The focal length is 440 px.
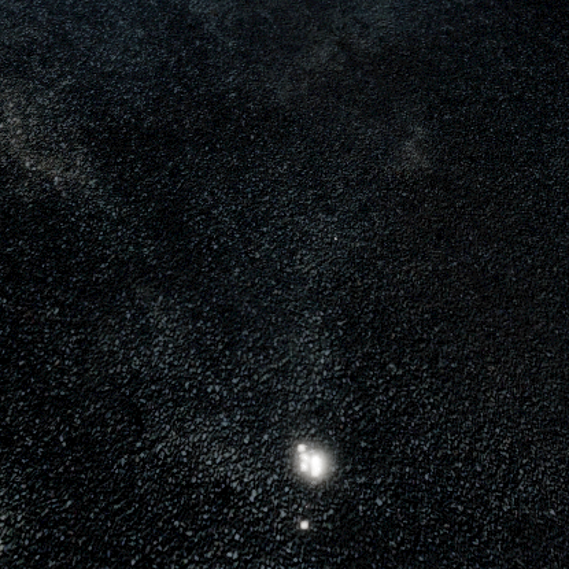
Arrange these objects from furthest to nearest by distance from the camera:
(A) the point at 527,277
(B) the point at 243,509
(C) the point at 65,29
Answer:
(C) the point at 65,29 > (A) the point at 527,277 > (B) the point at 243,509

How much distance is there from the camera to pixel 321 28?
6.40 feet

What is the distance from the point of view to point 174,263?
1.48 meters

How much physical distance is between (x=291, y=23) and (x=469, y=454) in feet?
6.32

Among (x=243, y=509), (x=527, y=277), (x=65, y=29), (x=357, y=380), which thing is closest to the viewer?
(x=243, y=509)

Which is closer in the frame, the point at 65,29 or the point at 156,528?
the point at 156,528

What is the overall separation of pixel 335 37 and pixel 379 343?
1.45 metres

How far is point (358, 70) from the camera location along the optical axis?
5.97 ft

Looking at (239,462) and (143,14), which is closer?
(239,462)

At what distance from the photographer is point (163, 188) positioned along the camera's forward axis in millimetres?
1608

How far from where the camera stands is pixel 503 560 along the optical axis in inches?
42.9

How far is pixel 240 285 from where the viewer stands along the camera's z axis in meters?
1.43

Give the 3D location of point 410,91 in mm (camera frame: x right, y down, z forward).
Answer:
(545, -835, 1755)

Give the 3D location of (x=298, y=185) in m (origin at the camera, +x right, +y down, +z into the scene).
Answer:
(0.06, -0.36, 1.58)

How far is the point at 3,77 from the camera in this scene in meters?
1.88

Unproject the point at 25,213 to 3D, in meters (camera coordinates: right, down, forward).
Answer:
(-0.86, -0.25, 1.60)

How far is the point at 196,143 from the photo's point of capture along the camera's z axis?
1.69 meters

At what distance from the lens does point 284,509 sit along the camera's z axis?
3.86 feet

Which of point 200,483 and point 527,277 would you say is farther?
point 527,277

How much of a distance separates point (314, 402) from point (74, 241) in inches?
36.9

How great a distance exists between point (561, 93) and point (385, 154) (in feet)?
2.94

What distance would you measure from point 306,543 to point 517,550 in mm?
520

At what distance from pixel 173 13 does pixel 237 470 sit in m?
1.98
